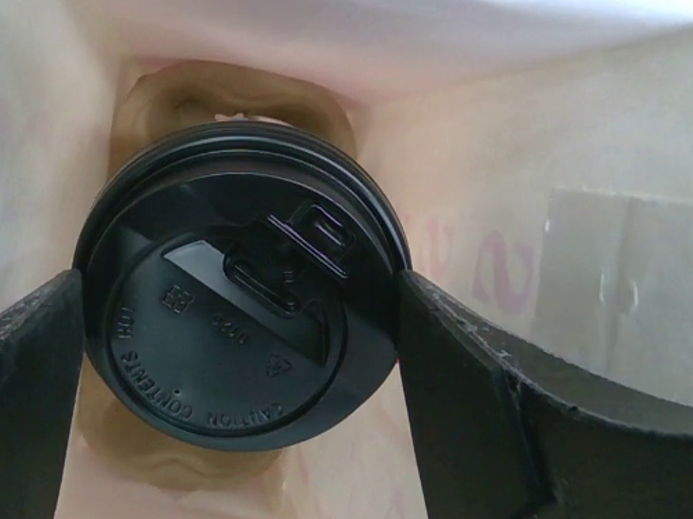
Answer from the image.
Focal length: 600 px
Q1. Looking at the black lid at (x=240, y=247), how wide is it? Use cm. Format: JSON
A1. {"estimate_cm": 7.7}

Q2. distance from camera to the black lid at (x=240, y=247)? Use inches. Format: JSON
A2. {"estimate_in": 5.4}

